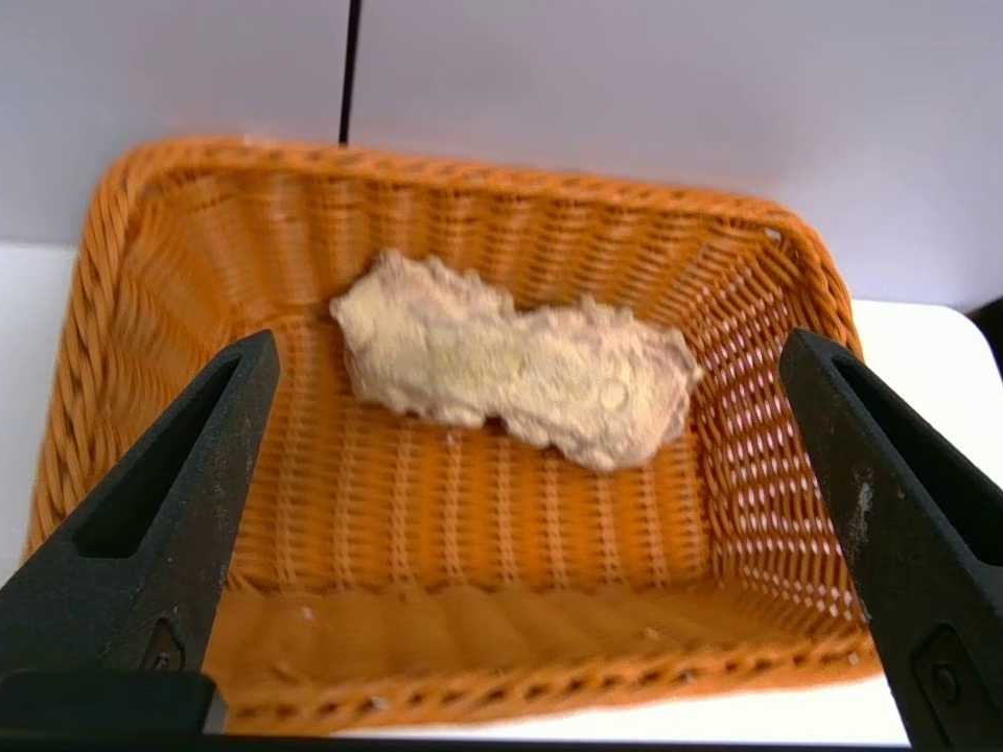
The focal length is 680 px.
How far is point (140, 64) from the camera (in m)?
0.217
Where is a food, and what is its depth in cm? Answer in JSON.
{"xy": [581, 374], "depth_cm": 27.6}
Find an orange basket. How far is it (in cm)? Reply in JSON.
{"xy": [474, 583], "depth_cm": 28.7}
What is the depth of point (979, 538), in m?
0.081
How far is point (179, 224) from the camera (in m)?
0.254
